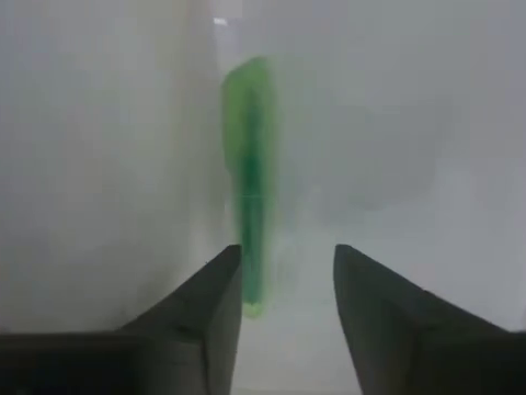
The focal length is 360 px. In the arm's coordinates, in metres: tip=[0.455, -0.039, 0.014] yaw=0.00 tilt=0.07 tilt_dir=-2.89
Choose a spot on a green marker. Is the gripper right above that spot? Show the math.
Green marker: at (250, 180)
Spot straight below the gripper: (290, 233)
Gap right in the image: about -0.013 m
Gap up in the image: about 0.020 m
Image right, in the arm's axes = (cos(yaw), sin(yaw)) = (cos(0.00), sin(0.00)) = (1.000, 0.000)
Image up, in the arm's axes = (-sin(yaw), cos(yaw)) = (0.000, 1.000)
Move = gap right * image right + gap up * image up = -0.013 * (1.000, 0.000) + 0.020 * (0.000, 1.000) = (-0.013, 0.020) m
New position = tip + move = (0.455, -0.039) + (-0.013, 0.020) = (0.442, -0.019) m
Distance to move = sqrt((-0.013)^2 + 0.020^2) = 0.024 m
Lined up (within 0.02 m)? 0.024 >= 0.02, so no
